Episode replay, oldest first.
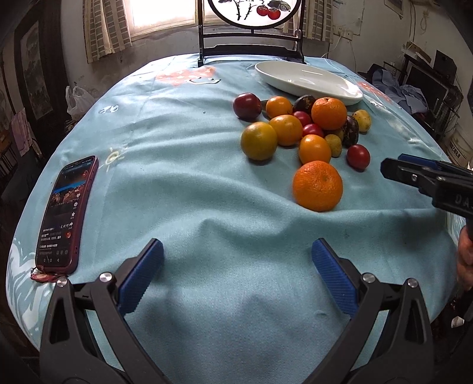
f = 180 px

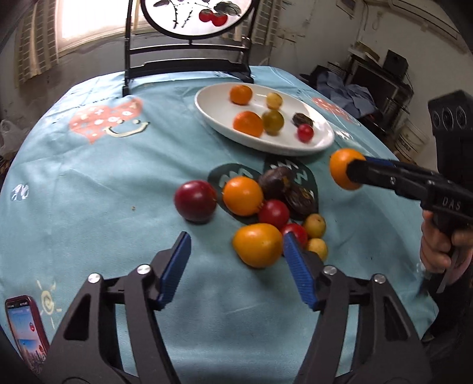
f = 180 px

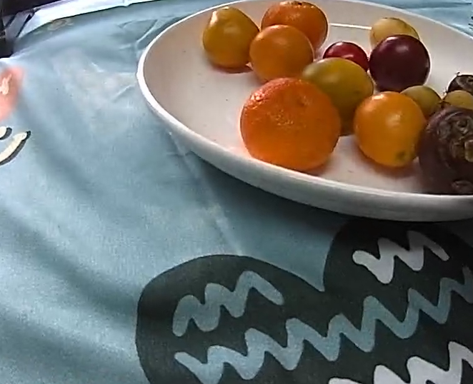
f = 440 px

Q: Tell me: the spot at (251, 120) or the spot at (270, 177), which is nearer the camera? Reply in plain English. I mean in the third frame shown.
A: That's the spot at (270, 177).
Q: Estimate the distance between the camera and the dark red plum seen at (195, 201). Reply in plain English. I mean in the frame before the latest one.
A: Maybe 14.9 cm.
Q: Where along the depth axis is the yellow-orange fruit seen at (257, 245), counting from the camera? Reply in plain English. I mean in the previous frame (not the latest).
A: Roughly 13.1 cm from the viewpoint.
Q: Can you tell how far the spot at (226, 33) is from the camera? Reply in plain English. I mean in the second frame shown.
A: Close to 75.2 cm.
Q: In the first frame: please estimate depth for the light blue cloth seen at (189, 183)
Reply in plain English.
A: Roughly 15.9 cm.
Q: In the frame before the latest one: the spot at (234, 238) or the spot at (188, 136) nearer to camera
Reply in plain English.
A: I'd say the spot at (234, 238).
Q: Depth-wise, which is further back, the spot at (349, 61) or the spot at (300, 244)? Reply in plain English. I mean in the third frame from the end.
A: The farther one is the spot at (349, 61).
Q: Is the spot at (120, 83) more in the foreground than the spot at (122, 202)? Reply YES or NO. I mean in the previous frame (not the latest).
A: NO
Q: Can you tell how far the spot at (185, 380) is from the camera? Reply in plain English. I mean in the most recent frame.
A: Looks like 13.6 cm.
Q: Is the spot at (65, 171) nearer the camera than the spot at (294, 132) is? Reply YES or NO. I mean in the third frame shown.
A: NO
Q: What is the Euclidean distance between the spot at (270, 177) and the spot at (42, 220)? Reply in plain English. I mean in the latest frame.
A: Around 11.0 cm, point to point.
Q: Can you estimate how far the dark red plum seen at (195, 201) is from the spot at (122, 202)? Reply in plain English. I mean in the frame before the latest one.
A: They're about 8.5 cm apart.
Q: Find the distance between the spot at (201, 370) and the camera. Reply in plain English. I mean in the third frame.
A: Close to 14.0 cm.
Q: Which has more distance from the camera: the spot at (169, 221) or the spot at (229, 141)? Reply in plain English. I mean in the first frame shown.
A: I think the spot at (229, 141).
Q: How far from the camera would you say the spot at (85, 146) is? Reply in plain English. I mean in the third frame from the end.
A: Maybe 20.9 cm.
